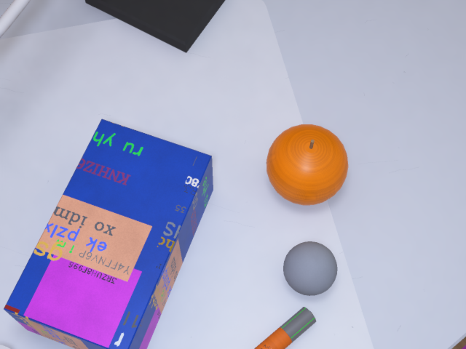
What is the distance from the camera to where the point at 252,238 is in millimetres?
555

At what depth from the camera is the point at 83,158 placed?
0.513m

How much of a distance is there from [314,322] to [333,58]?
0.240 meters

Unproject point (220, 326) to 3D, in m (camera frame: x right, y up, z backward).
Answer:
(-0.009, -0.112, -0.525)

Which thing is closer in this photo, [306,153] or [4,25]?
[4,25]

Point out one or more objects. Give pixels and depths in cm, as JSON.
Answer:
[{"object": "ball", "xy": [310, 268], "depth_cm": 50.4}, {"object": "box", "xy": [114, 242], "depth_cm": 48.6}]

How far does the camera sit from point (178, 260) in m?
0.525

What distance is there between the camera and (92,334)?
45.9 cm

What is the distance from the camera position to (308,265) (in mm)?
505

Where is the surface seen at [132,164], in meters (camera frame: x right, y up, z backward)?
(-0.073, 0.007, -0.511)

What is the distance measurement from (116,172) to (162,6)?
0.194 metres

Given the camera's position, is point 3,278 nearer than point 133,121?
Yes

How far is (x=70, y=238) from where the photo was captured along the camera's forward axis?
1.597ft

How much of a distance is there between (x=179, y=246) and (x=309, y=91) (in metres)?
0.193

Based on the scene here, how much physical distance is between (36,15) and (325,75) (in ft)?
0.877

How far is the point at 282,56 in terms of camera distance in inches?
24.75

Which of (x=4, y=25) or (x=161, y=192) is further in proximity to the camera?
(x=161, y=192)

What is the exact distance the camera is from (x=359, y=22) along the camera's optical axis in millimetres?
645
